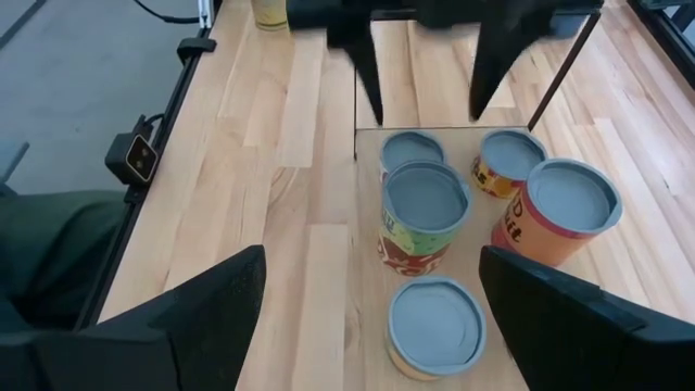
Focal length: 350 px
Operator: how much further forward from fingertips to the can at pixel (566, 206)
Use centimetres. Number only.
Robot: 14
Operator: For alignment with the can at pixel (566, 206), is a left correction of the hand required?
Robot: no
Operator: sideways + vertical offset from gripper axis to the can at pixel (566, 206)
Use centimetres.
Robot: right: 15; down: 4
